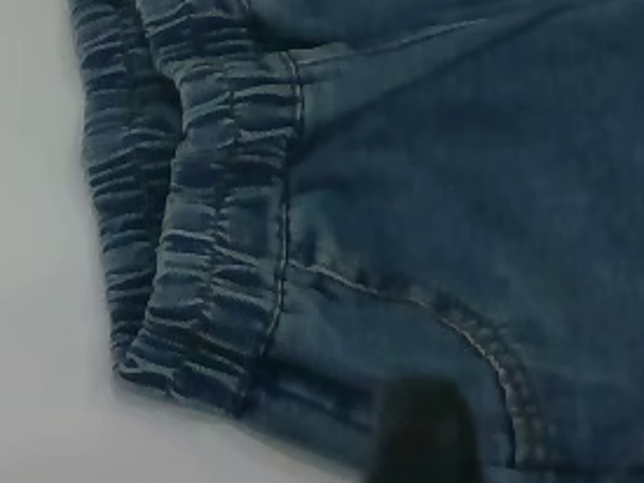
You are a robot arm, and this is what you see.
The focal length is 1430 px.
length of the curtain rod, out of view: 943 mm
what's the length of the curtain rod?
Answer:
943 mm
Camera-to-waistband at pixel (186, 174) range in cm?
Answer:
48.9 centimetres
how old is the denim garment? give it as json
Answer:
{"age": null, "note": "can't tell from the photo"}
Along the viewing direction, how far away is point (218, 172) in cm?
Answer:
49.1 centimetres
So how far away from us is point (141, 57) in this picture in cm?
Answer:
52.7 centimetres
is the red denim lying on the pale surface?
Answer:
it's blue denim, not red
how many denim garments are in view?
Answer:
there's one denim garment.
How far does the waistband at pixel (186, 174) sit from point (165, 411) in cm?
Answer:
8.1 centimetres
